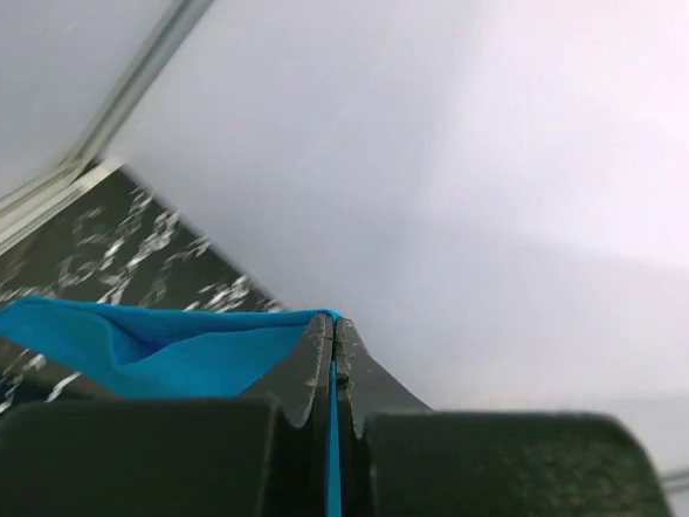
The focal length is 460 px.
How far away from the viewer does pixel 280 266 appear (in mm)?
787

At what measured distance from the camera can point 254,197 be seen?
713mm

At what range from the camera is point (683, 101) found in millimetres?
528

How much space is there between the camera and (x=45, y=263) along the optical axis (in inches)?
21.83

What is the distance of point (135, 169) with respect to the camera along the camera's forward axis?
2.378 feet

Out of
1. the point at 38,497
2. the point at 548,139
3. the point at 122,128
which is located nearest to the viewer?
the point at 38,497

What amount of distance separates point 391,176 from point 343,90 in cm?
13.4

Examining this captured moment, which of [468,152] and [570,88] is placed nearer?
[570,88]

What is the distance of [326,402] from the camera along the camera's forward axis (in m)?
0.083

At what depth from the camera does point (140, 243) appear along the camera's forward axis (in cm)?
67.7

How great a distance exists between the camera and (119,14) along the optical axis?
1.480ft

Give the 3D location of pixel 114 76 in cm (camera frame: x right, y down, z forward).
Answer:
(-28.7, -22.6, 56.4)

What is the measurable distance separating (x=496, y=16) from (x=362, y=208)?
301mm

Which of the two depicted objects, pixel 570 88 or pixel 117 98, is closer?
pixel 570 88

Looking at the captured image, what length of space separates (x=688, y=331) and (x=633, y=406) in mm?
197

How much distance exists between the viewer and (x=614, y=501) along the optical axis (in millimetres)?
30

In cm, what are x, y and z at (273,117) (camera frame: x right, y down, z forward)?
(-9.9, -19.4, 63.2)

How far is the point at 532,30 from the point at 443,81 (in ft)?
0.357

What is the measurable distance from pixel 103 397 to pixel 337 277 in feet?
1.287

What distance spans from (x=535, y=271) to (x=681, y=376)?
0.340 metres

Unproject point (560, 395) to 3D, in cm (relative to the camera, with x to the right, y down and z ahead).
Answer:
(40.6, 25.8, 84.9)

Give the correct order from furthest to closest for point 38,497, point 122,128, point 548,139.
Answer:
point 122,128, point 548,139, point 38,497

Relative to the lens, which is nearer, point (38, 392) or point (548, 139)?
point (38, 392)
